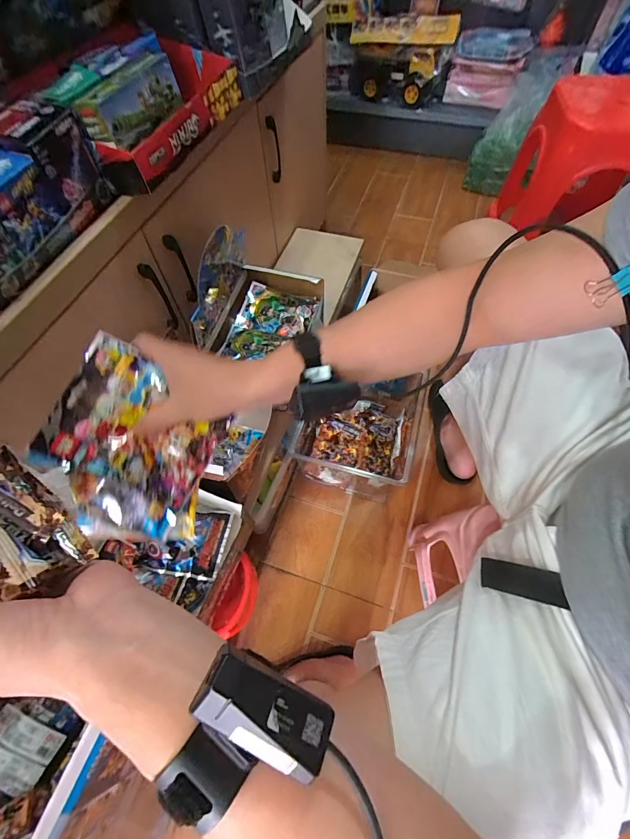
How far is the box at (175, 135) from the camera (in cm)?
49.7
